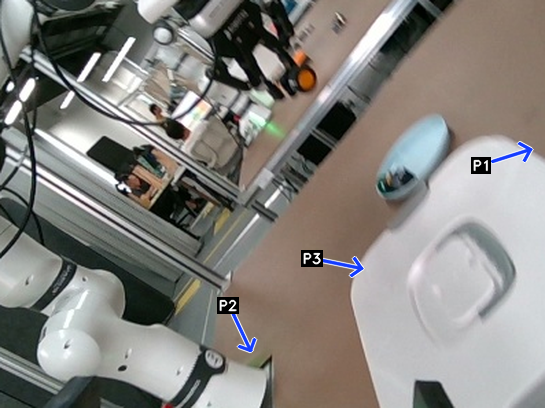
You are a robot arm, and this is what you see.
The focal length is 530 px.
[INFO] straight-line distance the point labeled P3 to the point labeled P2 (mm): 635
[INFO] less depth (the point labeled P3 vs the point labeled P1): point labeled P3
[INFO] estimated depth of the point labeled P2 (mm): 1164
